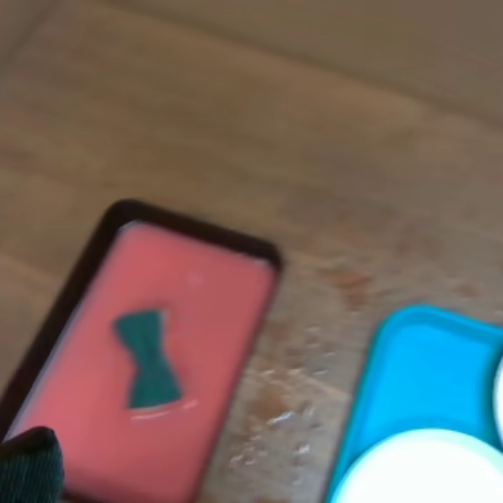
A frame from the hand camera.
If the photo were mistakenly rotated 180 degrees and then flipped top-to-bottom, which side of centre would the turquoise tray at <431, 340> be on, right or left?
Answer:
left
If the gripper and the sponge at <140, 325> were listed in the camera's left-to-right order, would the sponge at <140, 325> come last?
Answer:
no
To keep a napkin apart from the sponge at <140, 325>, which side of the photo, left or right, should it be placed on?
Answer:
right
